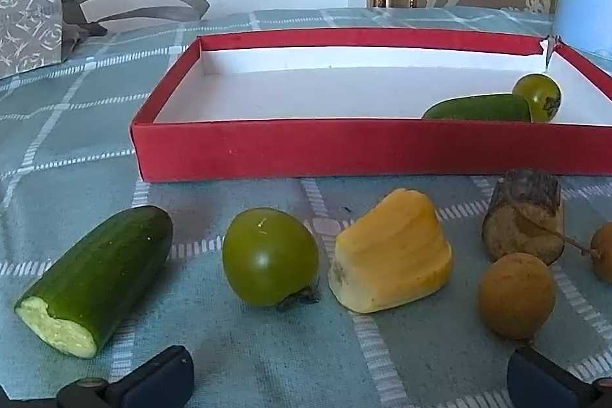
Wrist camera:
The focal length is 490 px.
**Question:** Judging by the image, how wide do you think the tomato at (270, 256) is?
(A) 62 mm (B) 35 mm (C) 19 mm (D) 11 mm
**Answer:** (B)

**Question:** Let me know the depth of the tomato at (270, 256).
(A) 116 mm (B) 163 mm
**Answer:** (B)

